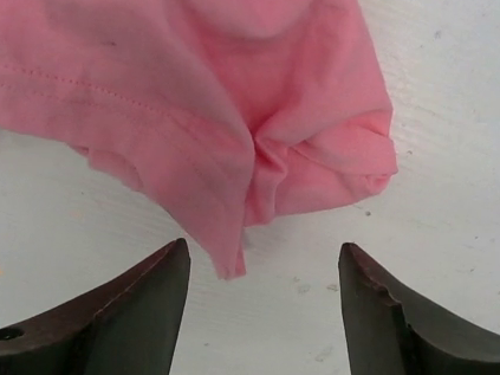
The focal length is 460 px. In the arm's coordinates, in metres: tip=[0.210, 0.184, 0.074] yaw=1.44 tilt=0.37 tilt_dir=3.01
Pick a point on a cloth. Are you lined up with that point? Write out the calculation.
Cloth: pixel (263, 118)
Going straight down, the gripper lands at: (267, 195)
Gap right in the image: about -0.003 m
Gap up in the image: about 0.027 m
Image right, in the arm's axes = (cos(yaw), sin(yaw)) = (cos(1.44), sin(1.44)) = (0.130, 0.991)
Image up, in the arm's axes = (-sin(yaw), cos(yaw)) = (-0.991, 0.130)
Move = gap right * image right + gap up * image up = -0.003 * (0.130, 0.991) + 0.027 * (-0.991, 0.130) = (-0.027, 0.001) m
New position = tip + move = (0.210, 0.184) + (-0.027, 0.001) = (0.183, 0.185) m
Length of the move = sqrt((-0.027)^2 + 0.001^2) = 0.027 m
Lined up (within 0.02 m)? 0.027 >= 0.02, so no
